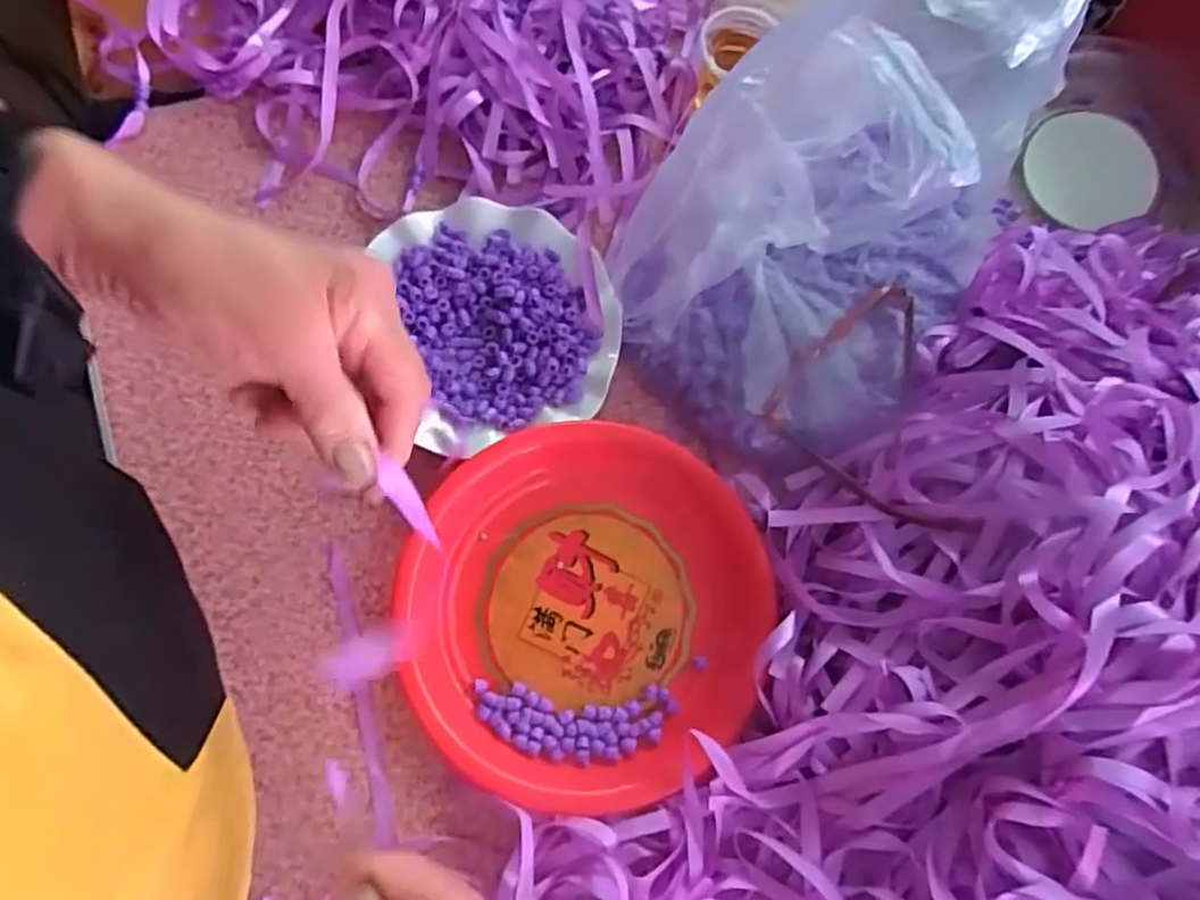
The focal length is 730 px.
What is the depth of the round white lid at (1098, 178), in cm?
56.3
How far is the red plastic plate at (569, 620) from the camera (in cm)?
45.9
